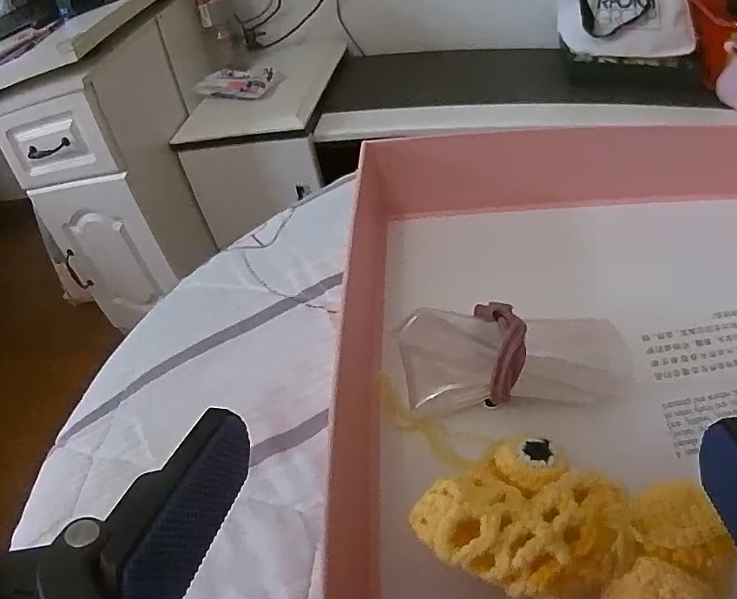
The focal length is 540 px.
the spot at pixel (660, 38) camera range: 110.2 centimetres
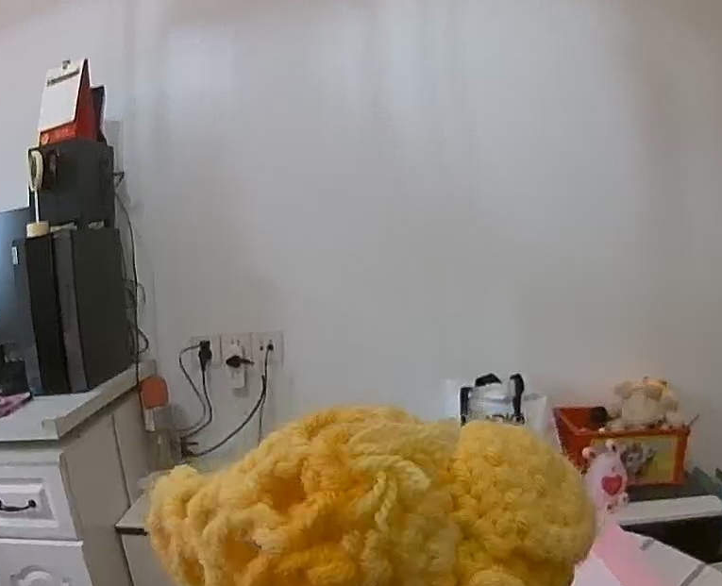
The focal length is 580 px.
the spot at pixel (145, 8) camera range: 214.7 centimetres
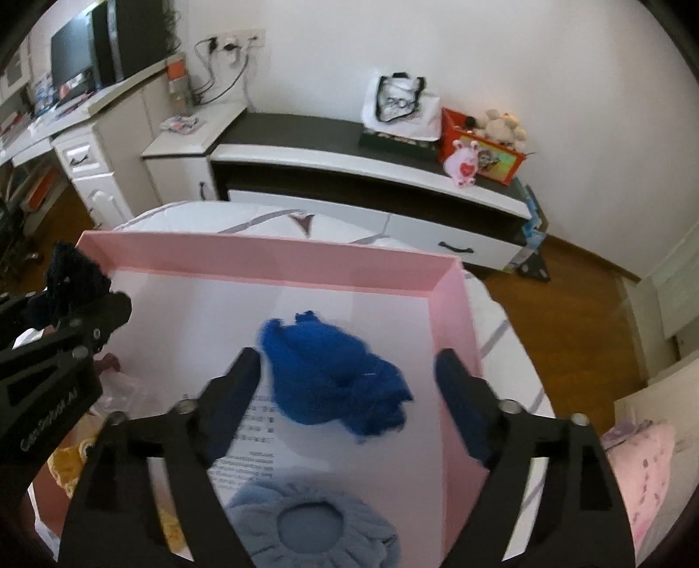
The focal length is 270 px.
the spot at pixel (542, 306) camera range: 116.7 centimetres
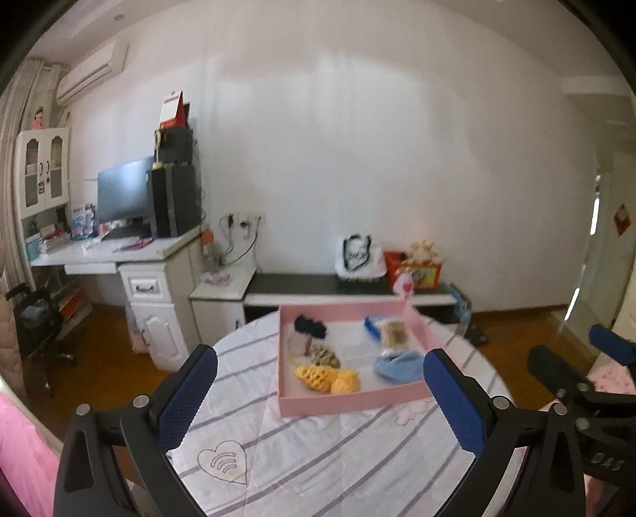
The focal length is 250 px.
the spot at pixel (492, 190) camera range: 161.7 centimetres
